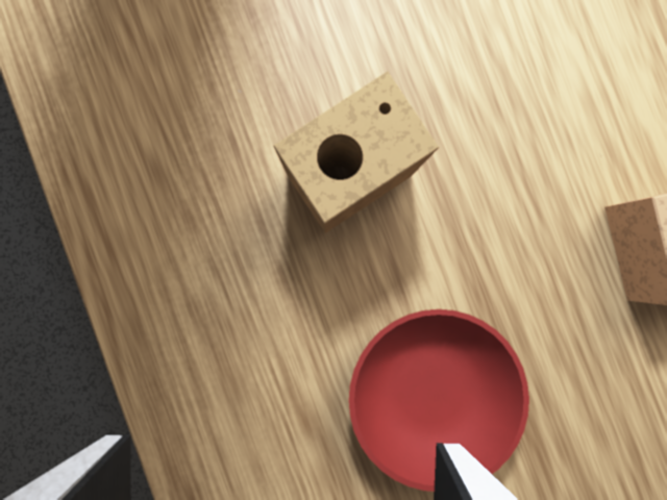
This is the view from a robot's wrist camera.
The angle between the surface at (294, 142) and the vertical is 90 degrees.
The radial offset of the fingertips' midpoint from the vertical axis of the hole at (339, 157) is 0.098 meters.
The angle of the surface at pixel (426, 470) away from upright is 35 degrees.
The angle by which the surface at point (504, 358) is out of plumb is 31 degrees.
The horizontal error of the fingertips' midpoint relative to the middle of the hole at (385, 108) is 0.123 meters.
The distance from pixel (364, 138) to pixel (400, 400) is 0.148 meters.
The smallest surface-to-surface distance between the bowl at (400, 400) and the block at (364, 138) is 0.060 meters.
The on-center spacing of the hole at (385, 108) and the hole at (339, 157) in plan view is 0.029 meters.
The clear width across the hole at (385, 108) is 0.005 meters.
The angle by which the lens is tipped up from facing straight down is 2 degrees.
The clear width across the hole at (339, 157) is 0.020 meters.
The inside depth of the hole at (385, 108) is 0.007 meters.
